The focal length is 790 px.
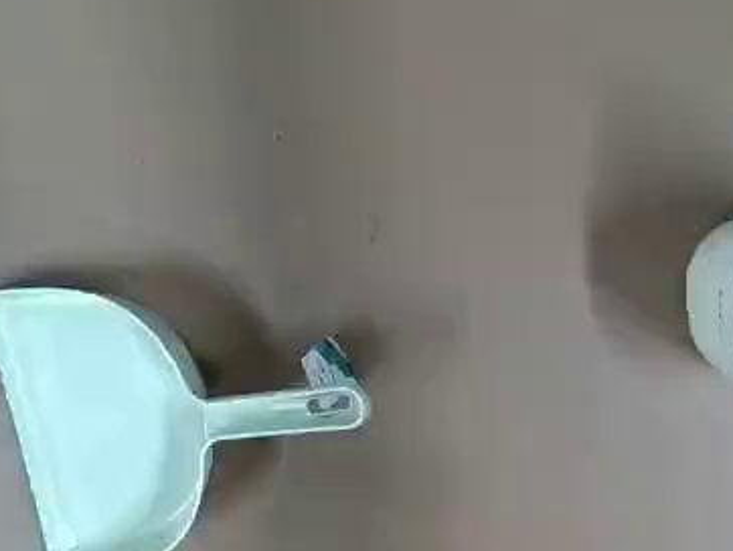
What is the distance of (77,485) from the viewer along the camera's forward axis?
0.64m

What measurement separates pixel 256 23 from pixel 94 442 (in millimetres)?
345

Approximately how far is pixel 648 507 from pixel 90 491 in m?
0.45

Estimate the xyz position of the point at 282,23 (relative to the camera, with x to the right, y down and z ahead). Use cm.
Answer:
(-5.9, -18.1, 59.3)

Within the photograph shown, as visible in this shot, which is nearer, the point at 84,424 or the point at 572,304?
the point at 572,304

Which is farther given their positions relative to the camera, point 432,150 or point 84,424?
point 84,424

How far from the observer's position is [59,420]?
632mm

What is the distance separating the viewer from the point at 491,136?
1.924ft

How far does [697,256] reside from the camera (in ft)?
1.84

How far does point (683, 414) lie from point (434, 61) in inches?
13.01

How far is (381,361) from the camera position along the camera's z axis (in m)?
0.61

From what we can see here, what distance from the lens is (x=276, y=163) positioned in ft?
1.97

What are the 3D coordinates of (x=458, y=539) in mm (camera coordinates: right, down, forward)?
(75, 214, 615)

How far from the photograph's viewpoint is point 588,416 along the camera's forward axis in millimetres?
597

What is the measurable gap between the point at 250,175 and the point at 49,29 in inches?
6.93

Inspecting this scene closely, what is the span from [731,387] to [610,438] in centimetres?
10.3

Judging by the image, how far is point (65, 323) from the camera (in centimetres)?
62.4

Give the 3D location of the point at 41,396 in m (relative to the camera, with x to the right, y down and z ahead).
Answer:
(-0.253, 0.096, 0.632)

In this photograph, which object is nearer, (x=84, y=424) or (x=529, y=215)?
(x=529, y=215)

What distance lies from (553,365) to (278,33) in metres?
0.32

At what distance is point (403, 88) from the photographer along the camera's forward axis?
1.933ft
